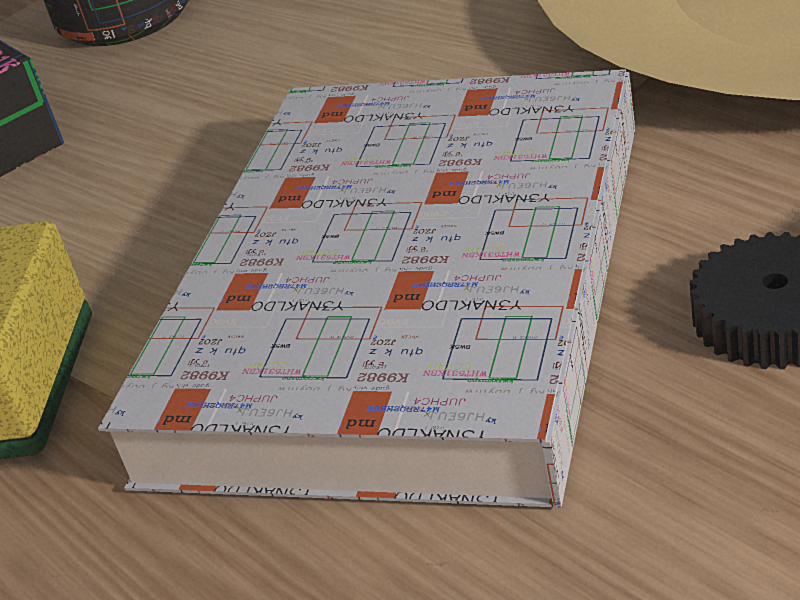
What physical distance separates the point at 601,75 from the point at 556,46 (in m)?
0.075

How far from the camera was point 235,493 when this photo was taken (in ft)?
1.202

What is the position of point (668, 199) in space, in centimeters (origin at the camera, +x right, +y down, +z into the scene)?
(8.5, -3.2, 43.8)

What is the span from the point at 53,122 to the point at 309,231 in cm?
16.7

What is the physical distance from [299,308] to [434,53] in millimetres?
189

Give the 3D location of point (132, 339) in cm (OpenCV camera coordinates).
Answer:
(-8.3, 1.2, 43.1)

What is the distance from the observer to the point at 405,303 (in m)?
0.380

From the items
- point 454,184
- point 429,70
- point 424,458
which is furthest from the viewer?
point 429,70

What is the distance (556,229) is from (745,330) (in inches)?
2.43

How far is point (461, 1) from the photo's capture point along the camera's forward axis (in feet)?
1.886

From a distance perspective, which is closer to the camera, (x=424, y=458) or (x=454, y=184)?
(x=424, y=458)

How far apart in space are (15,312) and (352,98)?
147 mm

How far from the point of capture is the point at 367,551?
13.53 inches

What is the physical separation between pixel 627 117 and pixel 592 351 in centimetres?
10.2

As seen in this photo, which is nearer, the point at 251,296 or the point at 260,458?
the point at 260,458

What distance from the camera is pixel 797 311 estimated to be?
36.5 cm

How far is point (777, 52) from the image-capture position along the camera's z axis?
484 millimetres

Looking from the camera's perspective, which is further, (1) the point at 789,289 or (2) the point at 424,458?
(1) the point at 789,289

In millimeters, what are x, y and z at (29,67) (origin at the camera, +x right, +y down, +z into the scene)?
(-139, -87, 521)

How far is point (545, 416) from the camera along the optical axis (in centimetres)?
33.3

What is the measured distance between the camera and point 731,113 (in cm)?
47.0

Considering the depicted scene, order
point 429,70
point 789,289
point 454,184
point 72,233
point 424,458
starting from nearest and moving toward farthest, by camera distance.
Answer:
1. point 424,458
2. point 789,289
3. point 454,184
4. point 72,233
5. point 429,70

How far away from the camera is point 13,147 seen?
0.529 m
